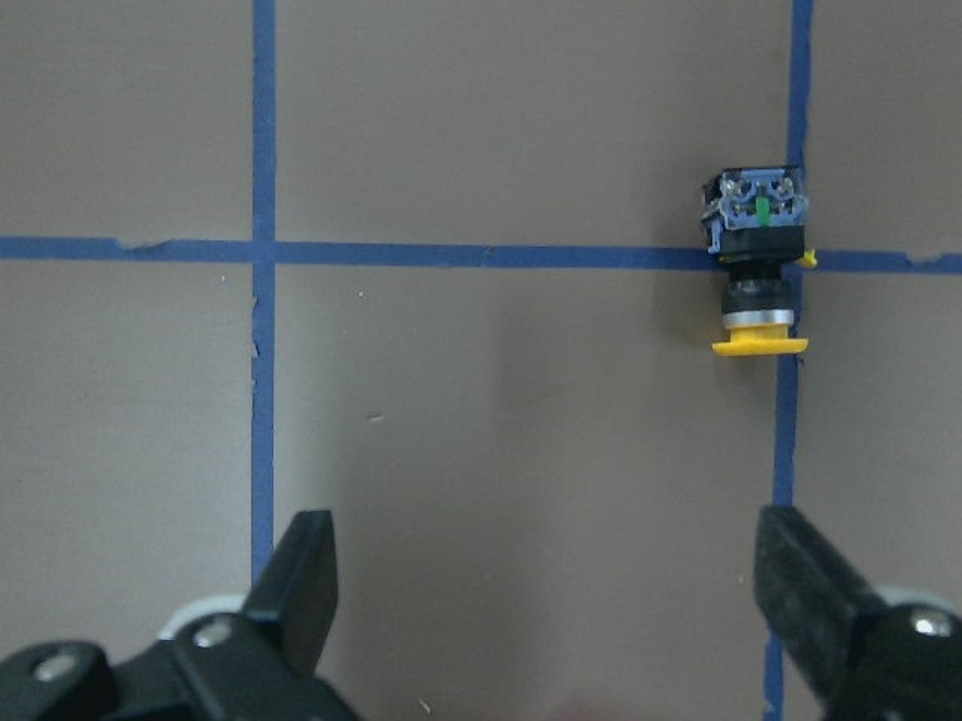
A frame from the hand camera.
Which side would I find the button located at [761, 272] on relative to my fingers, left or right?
right
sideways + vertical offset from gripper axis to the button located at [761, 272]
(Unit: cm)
9.3 cm right; 4.6 cm up
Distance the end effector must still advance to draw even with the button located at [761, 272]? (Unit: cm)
13.8 cm
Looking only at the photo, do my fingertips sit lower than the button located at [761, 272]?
yes
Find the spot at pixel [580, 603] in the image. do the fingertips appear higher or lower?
higher
